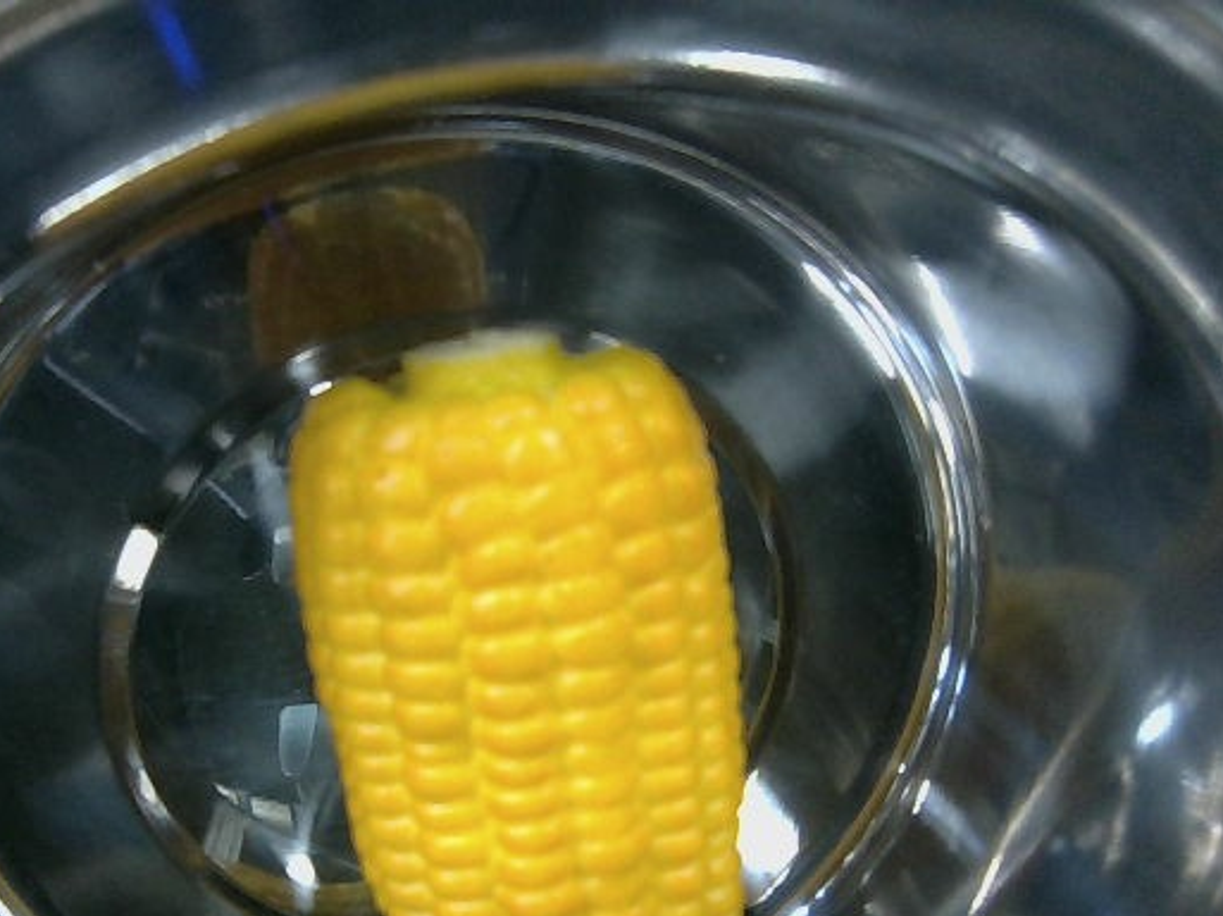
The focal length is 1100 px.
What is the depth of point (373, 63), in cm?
12.0
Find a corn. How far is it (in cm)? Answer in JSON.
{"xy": [516, 595], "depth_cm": 10.6}
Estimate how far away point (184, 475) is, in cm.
16.4
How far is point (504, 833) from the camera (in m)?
0.115
